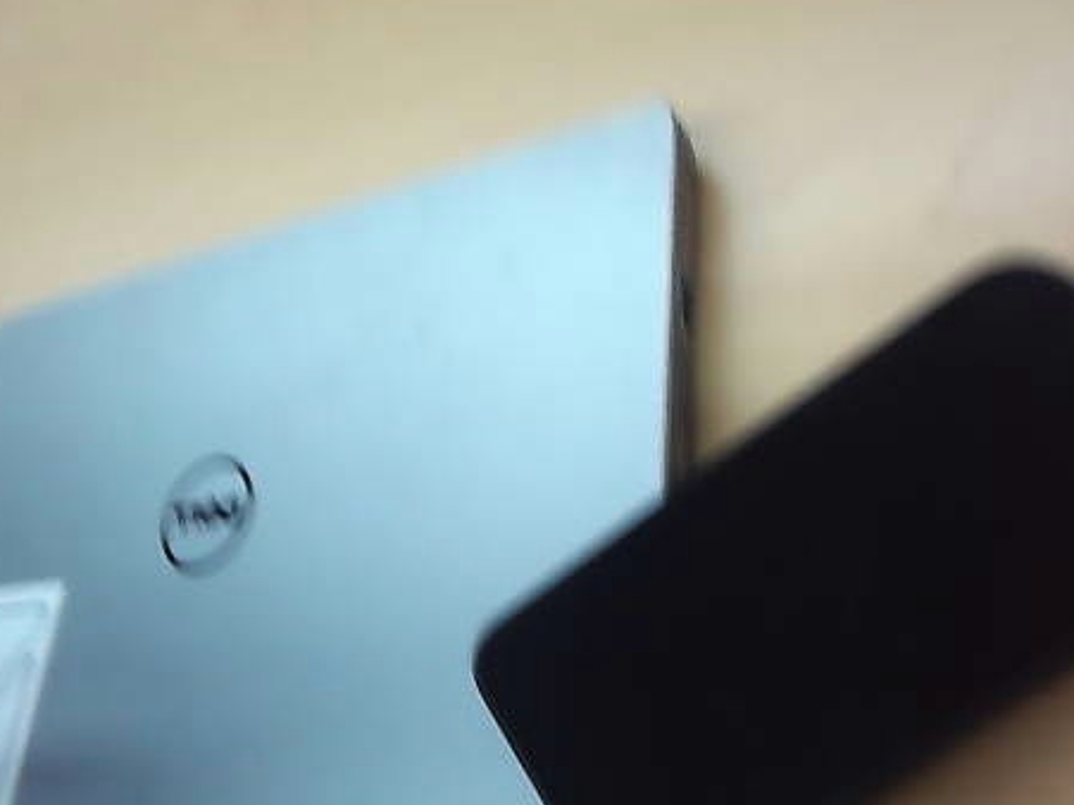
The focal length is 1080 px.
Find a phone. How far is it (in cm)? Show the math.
Location: (865, 589)
Opposite edges: (759, 429), (972, 733)
Span in the image = √((972 − 759)² + (733 − 429)²) = 371 px
Physical span ≈ 8.0 cm
Distance from the camera = focal length × physical span / span in the image = 1080 × 8.0 / 371 = 23.3 cm
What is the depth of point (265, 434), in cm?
35.6
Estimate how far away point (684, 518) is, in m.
0.253
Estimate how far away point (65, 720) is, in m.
0.355
